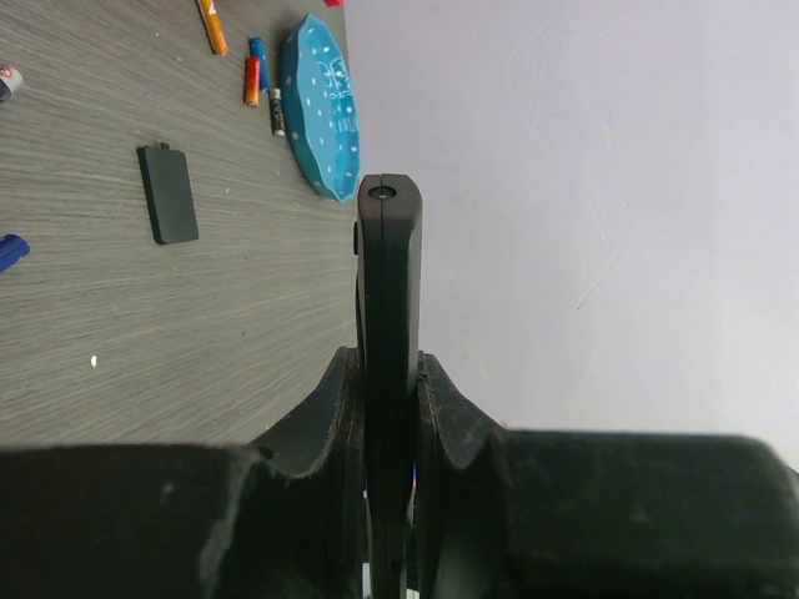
| the blue battery at [256, 44] along-axis offset from the fingertips | 35.3 cm. |
| end effector lateral offset to the blue battery at [256, 44] | Left: 11.7 cm. |
